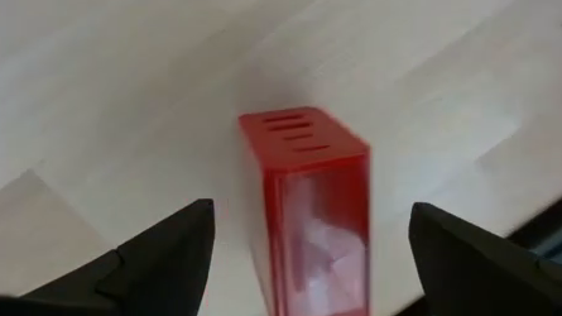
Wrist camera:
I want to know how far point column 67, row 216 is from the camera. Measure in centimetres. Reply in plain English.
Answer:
Point column 67, row 216 sits 13.1 centimetres from the camera.
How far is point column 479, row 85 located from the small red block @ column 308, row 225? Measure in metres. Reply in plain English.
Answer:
The distance from point column 479, row 85 to the small red block @ column 308, row 225 is 0.095 metres.
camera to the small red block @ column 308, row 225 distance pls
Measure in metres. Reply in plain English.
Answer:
From where the picture was taken, the small red block @ column 308, row 225 is about 0.101 metres away.
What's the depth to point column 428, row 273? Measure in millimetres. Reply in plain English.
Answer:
The depth of point column 428, row 273 is 97 millimetres.
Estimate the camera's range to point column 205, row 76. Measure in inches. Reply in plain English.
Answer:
The range from the camera to point column 205, row 76 is 5.0 inches.
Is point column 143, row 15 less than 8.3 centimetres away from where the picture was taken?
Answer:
nope
